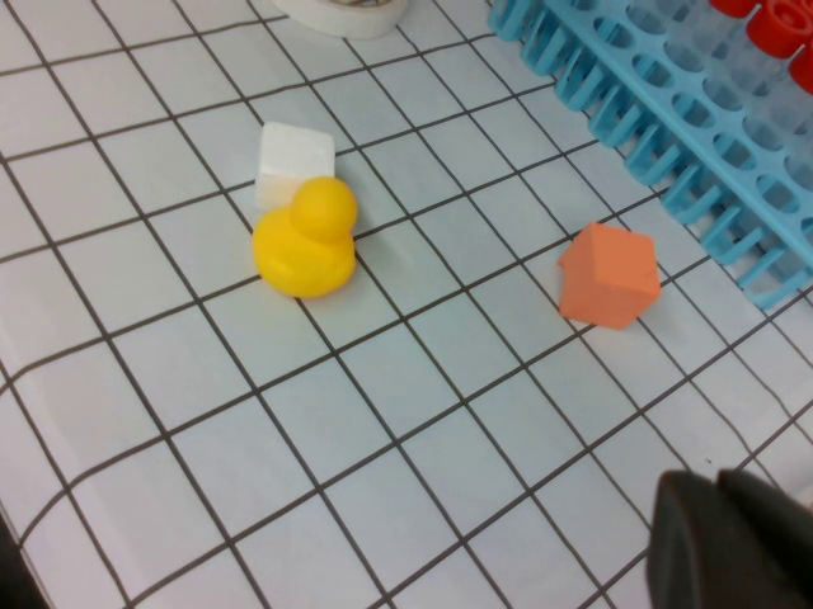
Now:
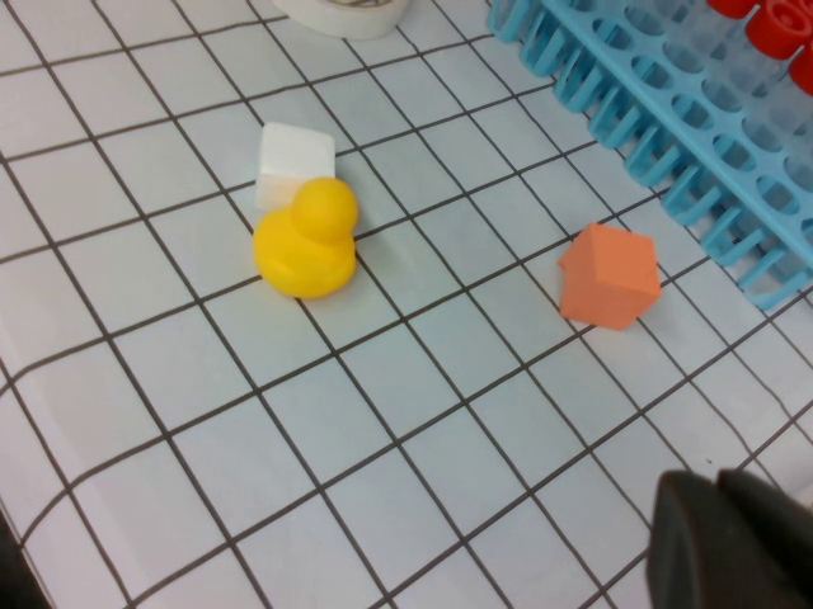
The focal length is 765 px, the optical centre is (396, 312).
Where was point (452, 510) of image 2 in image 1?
[451, 510]
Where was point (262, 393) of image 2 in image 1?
[261, 393]
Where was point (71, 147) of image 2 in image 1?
[71, 147]
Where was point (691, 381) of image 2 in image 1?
[691, 380]
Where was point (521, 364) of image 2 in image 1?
[520, 364]
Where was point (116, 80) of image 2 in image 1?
[115, 80]
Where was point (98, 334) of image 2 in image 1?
[97, 334]
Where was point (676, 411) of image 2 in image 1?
[676, 411]
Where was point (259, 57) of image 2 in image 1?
[259, 57]
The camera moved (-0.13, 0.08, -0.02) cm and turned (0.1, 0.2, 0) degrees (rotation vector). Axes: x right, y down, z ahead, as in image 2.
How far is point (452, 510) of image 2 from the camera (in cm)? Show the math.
Match in image 1: (451, 510)
Lens distortion: small
With the camera's turn undone = (451, 510) rotated by (-0.1, -0.2, 0) degrees = (448, 511)
Parallax in x = 448 - 452 = -4 px, too small to triangulate
Estimated depth ≈ 31.8 cm
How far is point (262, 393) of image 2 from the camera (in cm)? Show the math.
Match in image 1: (261, 393)
Lens distortion: small
With the camera's turn undone = (261, 393) rotated by (-0.1, -0.2, 0) degrees = (258, 394)
Parallax in x = 258 - 262 = -4 px, too small to triangulate
Estimated depth ≈ 31.8 cm
